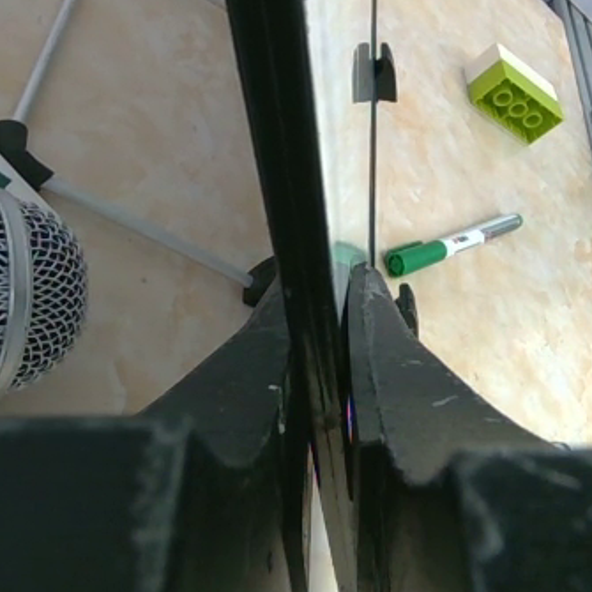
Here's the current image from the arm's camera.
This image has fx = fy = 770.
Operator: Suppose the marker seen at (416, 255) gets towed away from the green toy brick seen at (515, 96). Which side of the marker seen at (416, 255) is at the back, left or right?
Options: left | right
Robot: right
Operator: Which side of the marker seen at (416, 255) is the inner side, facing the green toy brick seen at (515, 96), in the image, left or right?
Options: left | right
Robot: right
